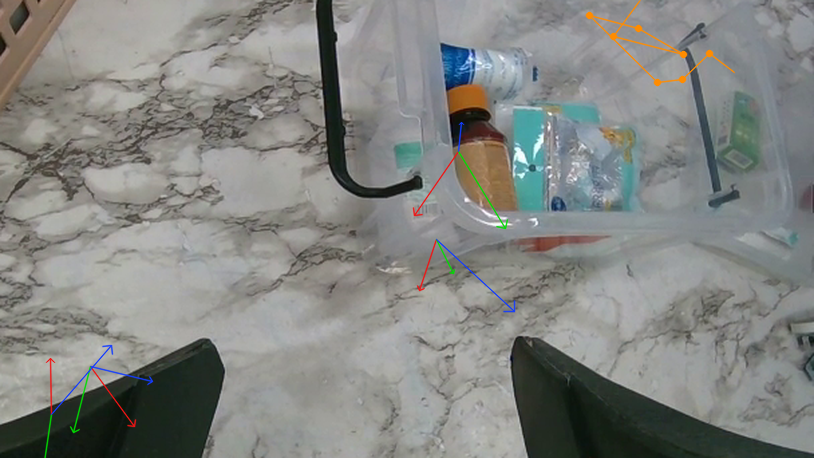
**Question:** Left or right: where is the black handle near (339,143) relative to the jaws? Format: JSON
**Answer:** {"result": "left"}

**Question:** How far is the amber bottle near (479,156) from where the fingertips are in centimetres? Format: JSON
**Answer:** {"result_cm": 19.2}

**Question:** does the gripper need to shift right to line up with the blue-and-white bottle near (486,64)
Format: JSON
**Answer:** {"result": true}

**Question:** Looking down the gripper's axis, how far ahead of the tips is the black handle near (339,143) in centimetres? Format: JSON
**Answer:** {"result_cm": 11.7}

